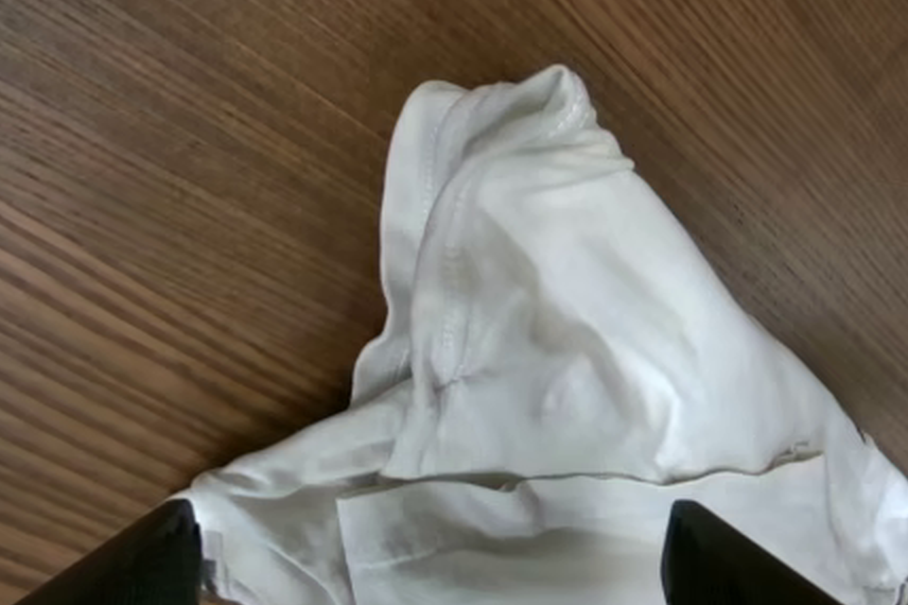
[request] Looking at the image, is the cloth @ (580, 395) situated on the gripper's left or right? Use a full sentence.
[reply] To grasp the cloth @ (580, 395), the jaws have to slide right.
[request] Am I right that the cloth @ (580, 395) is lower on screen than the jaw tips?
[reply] No.
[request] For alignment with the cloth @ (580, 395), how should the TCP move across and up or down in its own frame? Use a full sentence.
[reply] The alignment correction needed for the cloth @ (580, 395) in the gripper frame is 1.7 inches right and 1.8 inches down.
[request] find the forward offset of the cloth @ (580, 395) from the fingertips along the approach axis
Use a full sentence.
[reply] In the pointing direction, the distance still to close between the jaws and the cloth @ (580, 395) is 3.9 inches.
